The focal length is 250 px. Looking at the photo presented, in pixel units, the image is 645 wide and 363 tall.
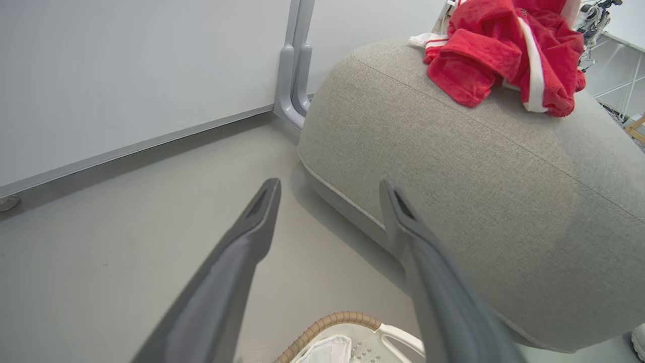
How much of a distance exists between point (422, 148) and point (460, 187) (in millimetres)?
70

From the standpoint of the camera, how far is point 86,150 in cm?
38.9

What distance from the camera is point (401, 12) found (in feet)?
3.062

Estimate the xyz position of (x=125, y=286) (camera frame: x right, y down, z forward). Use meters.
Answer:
(-0.294, 0.169, 0.349)

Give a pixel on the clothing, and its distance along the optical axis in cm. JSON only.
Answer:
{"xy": [504, 50], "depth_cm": 27.2}

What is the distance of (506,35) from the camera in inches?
11.39

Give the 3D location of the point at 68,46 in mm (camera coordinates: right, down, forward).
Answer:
(-335, -167, 298)

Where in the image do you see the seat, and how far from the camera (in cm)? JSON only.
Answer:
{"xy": [453, 191], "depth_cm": 32.1}

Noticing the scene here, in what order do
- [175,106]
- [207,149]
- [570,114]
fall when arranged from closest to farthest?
[570,114] → [175,106] → [207,149]

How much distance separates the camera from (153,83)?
0.413m

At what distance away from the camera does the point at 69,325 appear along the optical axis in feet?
0.977

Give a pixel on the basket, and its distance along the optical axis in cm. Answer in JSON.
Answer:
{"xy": [342, 318], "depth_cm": 26.3}

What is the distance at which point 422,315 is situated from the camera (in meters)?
0.069

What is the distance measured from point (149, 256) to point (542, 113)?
0.616m

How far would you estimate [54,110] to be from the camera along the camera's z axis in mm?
325

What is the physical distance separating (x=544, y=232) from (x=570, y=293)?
0.089 m

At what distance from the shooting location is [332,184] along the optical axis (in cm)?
44.6

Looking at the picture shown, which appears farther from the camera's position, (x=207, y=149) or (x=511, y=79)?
(x=207, y=149)

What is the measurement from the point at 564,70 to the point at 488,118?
99 millimetres

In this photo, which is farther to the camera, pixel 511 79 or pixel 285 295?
pixel 285 295
